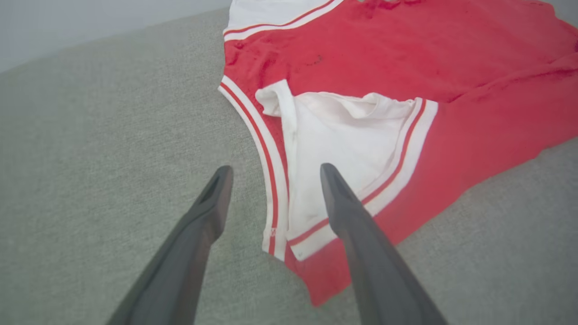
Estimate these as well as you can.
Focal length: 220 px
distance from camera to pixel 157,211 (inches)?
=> It's roughly 6 in from the lens.
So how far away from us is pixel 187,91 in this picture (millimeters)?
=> 216 mm from the camera.
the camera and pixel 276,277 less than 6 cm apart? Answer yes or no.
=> no
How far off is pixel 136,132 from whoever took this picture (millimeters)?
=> Maybe 195 mm.
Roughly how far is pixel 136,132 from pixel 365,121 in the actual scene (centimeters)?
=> ~20 cm
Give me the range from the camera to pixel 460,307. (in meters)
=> That's 0.14 m.
